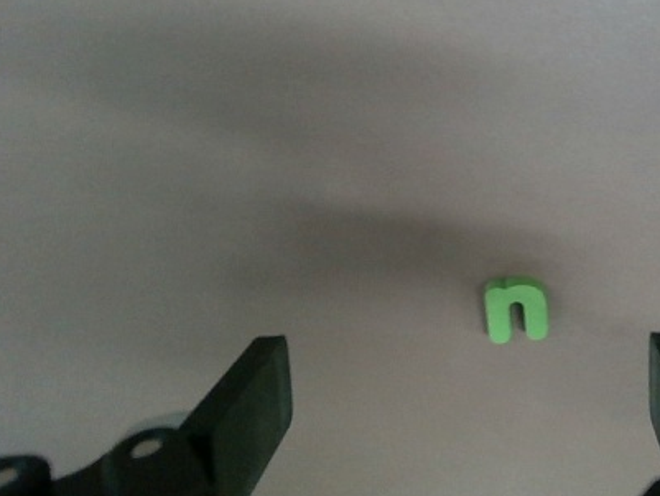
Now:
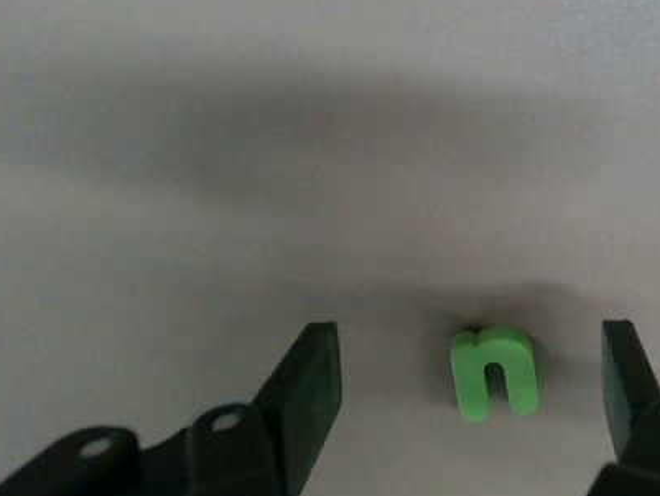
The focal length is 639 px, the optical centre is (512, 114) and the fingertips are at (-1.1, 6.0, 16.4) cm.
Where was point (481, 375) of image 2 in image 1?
[506, 311]
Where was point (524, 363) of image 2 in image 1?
[539, 302]
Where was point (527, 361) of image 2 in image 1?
[541, 301]
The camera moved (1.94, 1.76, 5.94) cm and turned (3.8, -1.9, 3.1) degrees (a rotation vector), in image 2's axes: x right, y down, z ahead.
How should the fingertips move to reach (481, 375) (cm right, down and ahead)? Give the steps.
In image 1: (506, 311)
Lens distortion: small
Without the rotation = (506, 311) rotated by (-3.8, 1.9, -3.1) degrees = (539, 358)
Parallax in x = 539 - 481 = 58 px
Pixels from centre = 539 - 512 = 27 px
Depth = (focal length * move right - pixels from centre * move ahead) / parallax = (639 * 1.94 - 27 * 5.94) / 58 = (1239.66 - 160.38) / 58 = 1079.28 / 58 = 18.6 cm
Right of the camera = (x - centre x) * depth / focal length = (481 - 512) * 18.6 / 639 = -0.9 cm
Down from the camera = (y - centre y) * depth / focal length = (375 - 114) * 18.6 / 639 = 7.6 cm
From the fingertips = (right, down, depth) - fingertips = (-0.9, 7.6, 18.6) - (-1.1, 6.0, 16.4) = (0.2, 1.6, 2.2) cm
Between the fingers? no
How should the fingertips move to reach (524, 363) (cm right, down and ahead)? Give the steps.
In image 1: (539, 302)
Lens distortion: small
Without the rotation = (539, 302) rotated by (-3.8, 1.9, -3.1) degrees = (573, 347)
Parallax in x = 573 - 524 = 49 px
Pixels from centre = 573 - 512 = 61 px
Depth = (focal length * move right - pixels from centre * move ahead) / parallax = (639 * 1.94 - 61 * 5.94) / 49 = (1239.66 - 362.34) / 49 = 877.32 / 49 = 17.9 cm
Right of the camera = (x - centre x) * depth / focal length = (524 - 512) * 17.9 / 639 = 0.3 cm
Down from the camera = (y - centre y) * depth / focal length = (363 - 114) * 17.9 / 639 = 7.0 cm
From the fingertips = (right, down, depth) - fingertips = (0.3, 7.0, 17.9) - (-1.1, 6.0, 16.4) = (1.4, 1.0, 1.5) cm
Between the fingers? maybe
